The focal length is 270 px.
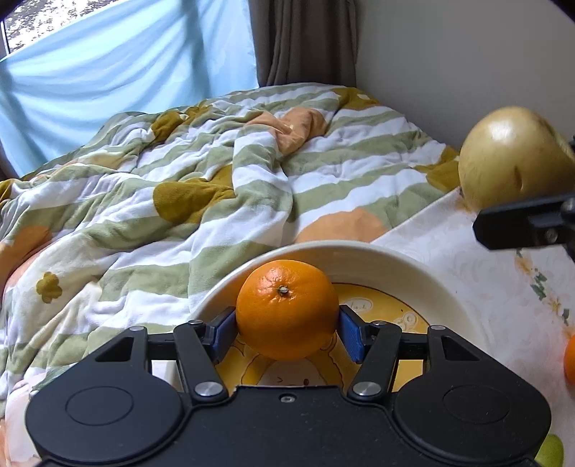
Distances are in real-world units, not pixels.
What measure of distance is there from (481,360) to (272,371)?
0.405 feet

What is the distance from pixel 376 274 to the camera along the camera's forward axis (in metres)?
0.178

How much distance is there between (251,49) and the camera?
1.011 m

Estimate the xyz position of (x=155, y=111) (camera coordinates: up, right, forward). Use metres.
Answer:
(0.644, -0.612, 1.008)

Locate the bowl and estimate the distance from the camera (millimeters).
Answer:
(413,273), 166 millimeters

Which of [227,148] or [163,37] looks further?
[163,37]

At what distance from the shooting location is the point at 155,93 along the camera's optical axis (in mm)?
953

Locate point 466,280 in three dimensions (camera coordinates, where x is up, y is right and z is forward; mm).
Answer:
(-26, 155, 194)

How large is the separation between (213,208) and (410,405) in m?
0.443

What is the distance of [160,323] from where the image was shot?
0.348 m

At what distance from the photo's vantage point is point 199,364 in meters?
0.072

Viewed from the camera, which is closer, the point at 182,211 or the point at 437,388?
the point at 437,388

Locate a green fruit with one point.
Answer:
(550, 451)

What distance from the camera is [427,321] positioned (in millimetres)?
164

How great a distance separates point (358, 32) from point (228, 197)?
40.14 inches

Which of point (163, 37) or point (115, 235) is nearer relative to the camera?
point (115, 235)

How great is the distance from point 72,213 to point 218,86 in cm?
92.2

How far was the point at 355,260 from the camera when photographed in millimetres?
179

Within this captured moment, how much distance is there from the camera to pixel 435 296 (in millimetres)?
159
